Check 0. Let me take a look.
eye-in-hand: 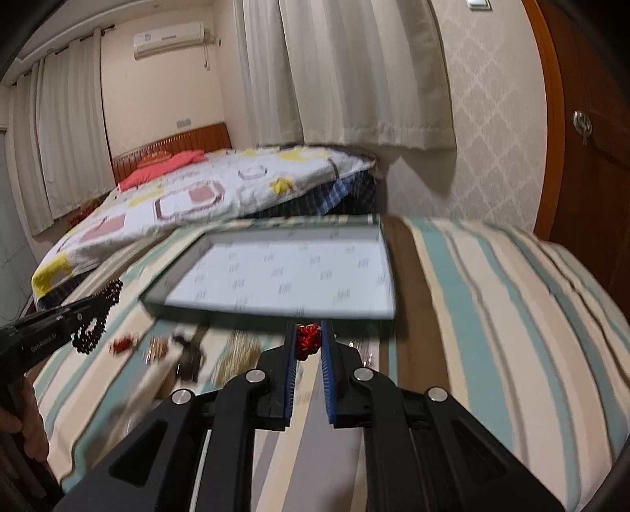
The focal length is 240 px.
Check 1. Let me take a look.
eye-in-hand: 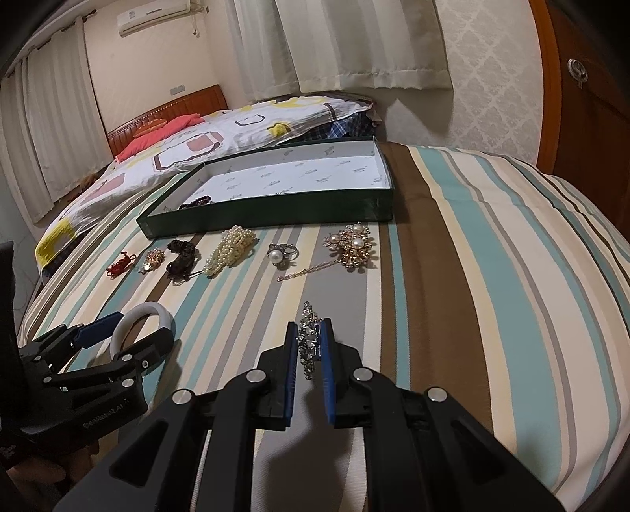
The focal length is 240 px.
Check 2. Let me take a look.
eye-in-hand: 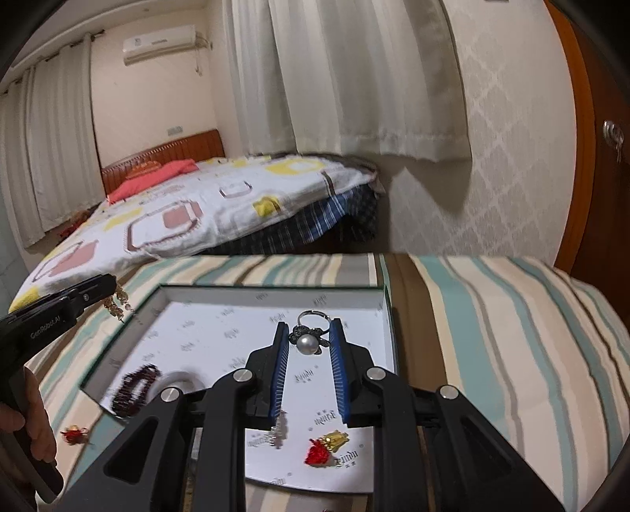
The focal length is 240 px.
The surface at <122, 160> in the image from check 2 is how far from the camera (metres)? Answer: 1.76m
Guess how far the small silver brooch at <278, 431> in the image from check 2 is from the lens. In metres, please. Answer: 0.17m
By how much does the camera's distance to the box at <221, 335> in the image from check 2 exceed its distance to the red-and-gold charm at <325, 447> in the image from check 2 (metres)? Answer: 0.13m
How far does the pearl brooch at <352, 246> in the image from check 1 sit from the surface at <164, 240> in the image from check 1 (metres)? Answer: 0.24m
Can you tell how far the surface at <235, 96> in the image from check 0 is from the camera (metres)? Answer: 1.91m
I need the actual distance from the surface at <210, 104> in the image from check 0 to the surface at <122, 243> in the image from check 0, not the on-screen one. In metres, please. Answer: 2.49m
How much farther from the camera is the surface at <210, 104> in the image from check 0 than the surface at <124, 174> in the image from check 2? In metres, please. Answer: 0.34m
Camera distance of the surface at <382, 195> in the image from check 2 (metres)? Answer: 0.90m
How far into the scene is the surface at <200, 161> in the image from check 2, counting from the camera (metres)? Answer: 2.23m
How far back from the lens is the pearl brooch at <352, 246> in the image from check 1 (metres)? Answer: 0.18m
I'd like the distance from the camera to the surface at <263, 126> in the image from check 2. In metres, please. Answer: 1.15m
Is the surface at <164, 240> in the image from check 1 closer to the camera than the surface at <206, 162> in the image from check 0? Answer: yes
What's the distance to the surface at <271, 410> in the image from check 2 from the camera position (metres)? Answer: 0.06m
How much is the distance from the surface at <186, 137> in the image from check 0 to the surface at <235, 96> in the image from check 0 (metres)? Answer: 0.71m
